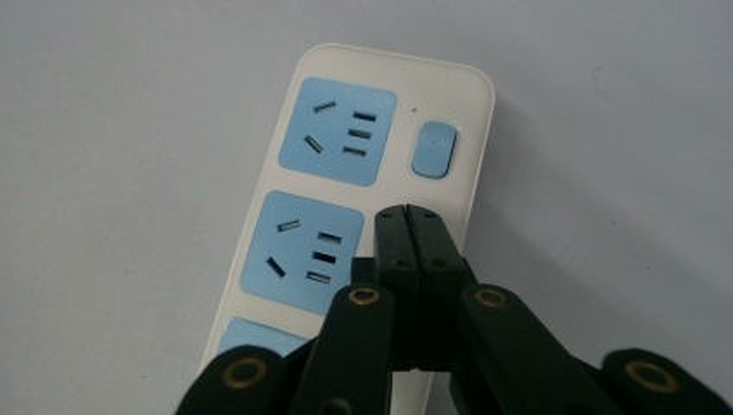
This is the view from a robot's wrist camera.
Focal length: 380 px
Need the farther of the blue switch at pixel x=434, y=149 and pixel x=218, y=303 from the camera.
pixel x=218, y=303
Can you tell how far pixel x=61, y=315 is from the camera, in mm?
158 millimeters
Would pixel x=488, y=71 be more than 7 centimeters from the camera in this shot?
yes
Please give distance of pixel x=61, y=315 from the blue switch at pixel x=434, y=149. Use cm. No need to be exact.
17 centimeters
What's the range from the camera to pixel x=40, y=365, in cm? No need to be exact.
16 centimeters
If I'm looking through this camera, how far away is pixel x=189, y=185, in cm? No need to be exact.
16 centimeters
